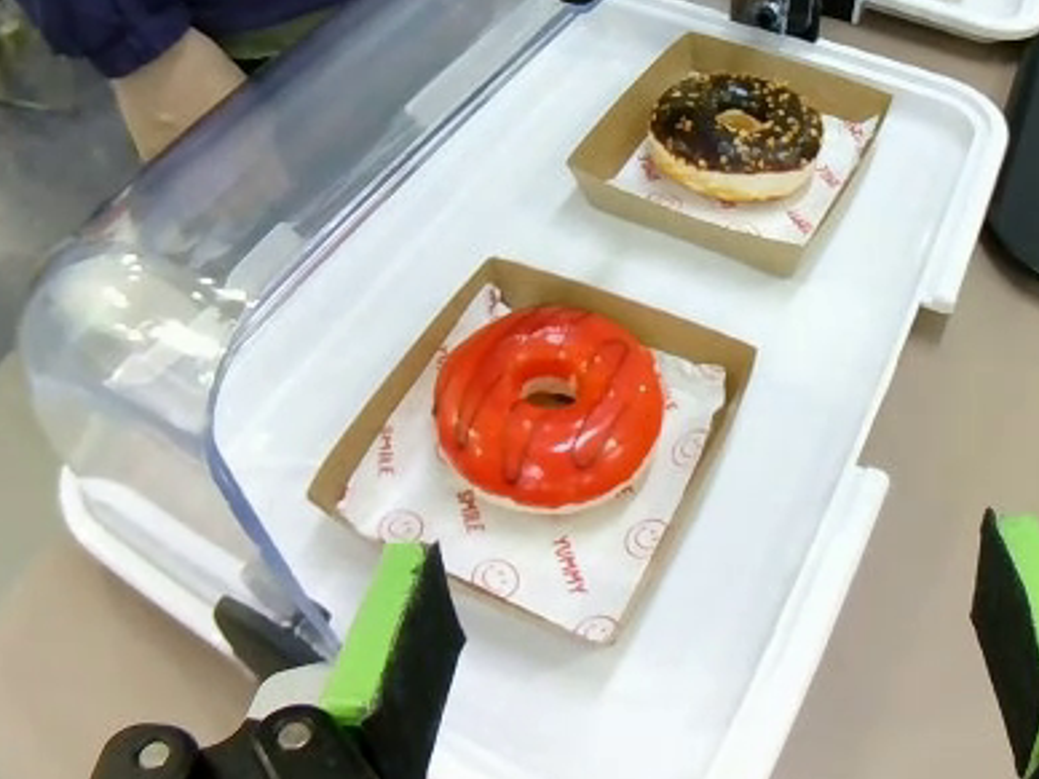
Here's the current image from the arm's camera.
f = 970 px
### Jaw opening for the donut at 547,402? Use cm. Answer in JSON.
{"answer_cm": 9.1}

